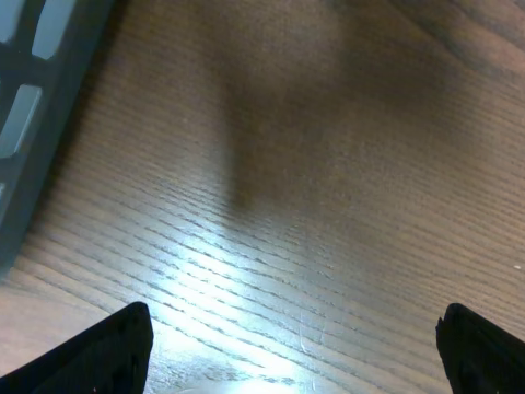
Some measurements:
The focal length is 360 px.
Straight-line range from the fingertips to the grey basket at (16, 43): 0.122 meters.
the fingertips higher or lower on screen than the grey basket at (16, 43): Lower.
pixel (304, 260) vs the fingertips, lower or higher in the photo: Higher.
